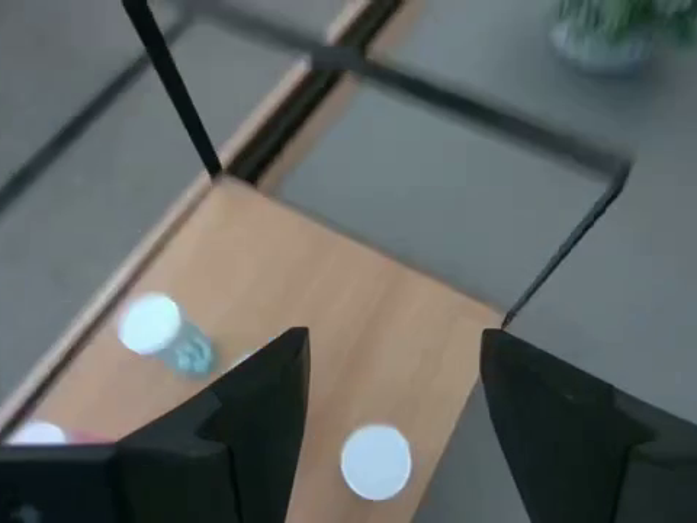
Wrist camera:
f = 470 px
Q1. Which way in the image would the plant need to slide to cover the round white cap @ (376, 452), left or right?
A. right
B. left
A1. B

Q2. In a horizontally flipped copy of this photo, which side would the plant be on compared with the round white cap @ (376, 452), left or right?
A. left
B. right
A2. A

